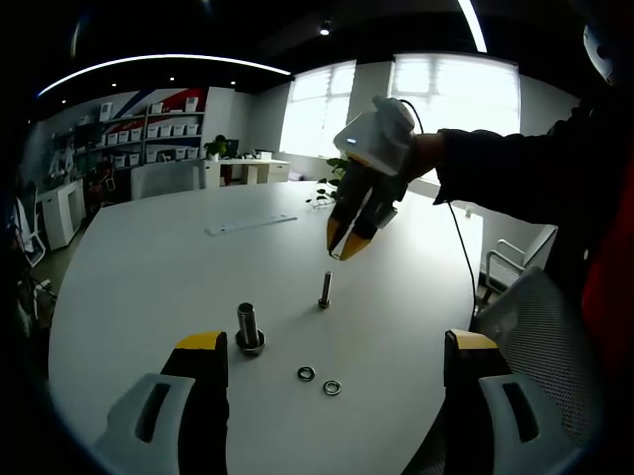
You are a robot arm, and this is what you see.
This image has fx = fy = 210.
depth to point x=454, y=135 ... 22 cm
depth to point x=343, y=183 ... 28 cm
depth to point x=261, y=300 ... 32 cm
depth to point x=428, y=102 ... 197 cm
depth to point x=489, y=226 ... 173 cm
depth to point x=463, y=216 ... 132 cm
